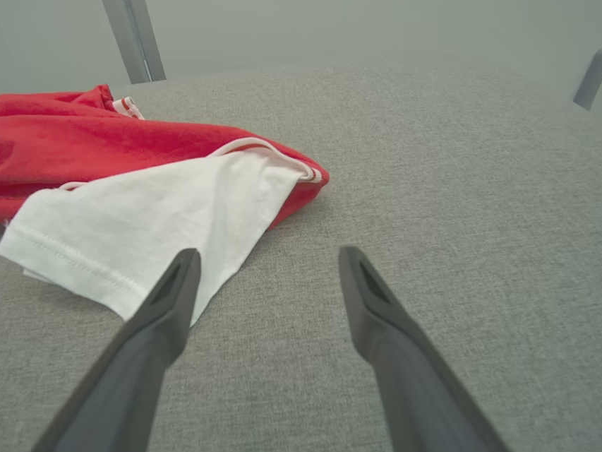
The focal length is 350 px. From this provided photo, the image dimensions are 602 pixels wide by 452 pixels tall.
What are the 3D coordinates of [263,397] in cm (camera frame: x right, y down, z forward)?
(-1.6, 7.3, 14.6)

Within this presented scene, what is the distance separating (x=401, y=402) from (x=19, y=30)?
31.59 inches

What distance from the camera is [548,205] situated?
225 mm

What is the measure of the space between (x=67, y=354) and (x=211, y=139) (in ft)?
0.450

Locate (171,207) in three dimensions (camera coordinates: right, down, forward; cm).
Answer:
(-6.8, -0.9, 17.4)

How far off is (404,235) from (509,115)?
180mm

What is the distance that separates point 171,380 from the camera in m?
0.147

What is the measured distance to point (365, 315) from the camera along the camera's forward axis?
0.088 meters

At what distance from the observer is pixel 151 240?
170 mm

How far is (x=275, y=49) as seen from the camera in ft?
2.232

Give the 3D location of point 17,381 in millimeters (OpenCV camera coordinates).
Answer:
(-130, 72, 141)

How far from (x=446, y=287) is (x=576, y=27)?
91.1 cm

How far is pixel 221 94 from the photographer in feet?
1.104

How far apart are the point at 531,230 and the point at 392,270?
0.087 m

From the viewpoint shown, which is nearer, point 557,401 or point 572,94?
point 557,401

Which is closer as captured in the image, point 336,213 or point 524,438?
point 524,438

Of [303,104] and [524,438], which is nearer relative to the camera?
[524,438]

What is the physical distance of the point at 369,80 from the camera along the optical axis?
0.355 metres

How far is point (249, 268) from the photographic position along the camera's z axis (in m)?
0.186

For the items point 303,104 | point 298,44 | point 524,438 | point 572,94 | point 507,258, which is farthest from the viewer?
point 572,94

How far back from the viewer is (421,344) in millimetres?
77

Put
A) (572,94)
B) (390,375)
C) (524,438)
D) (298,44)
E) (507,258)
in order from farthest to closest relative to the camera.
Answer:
(572,94), (298,44), (507,258), (524,438), (390,375)

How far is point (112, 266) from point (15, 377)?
0.218 ft
